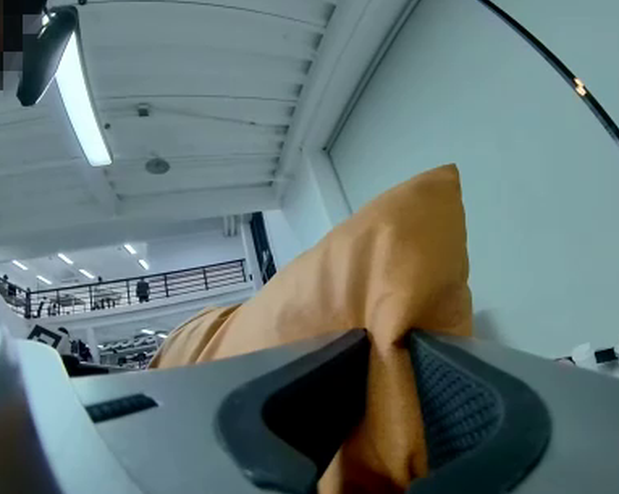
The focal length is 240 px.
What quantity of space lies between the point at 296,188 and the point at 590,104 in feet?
8.337

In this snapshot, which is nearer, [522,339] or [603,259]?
[603,259]

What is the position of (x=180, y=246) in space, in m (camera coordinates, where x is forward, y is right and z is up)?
(6.959, -3.646, -0.044)

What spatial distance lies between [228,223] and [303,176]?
200.27 inches

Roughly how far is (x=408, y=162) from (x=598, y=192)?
3.405ft

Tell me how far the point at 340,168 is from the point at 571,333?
6.695 ft

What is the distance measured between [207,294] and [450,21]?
296.47 inches

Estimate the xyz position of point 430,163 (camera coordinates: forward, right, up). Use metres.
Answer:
(1.171, 0.654, 0.458)

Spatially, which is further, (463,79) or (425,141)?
(425,141)

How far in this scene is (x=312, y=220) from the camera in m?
2.351

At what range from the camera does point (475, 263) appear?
103.5 cm

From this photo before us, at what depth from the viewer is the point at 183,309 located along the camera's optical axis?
6818mm

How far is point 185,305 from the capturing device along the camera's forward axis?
684.0 cm

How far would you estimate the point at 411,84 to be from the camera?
115.6 cm

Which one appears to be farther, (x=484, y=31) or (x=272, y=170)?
(x=272, y=170)

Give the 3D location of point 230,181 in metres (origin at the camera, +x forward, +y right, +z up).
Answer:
(2.943, -0.972, 0.756)

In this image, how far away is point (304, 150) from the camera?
2.309 meters

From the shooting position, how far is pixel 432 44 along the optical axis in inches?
36.73

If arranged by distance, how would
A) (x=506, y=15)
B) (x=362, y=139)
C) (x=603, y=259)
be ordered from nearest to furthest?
(x=603, y=259)
(x=506, y=15)
(x=362, y=139)

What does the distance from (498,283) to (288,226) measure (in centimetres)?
253.9

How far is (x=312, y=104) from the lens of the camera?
1825 mm

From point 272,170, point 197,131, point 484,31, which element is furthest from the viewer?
point 272,170

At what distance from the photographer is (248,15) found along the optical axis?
1.227 metres
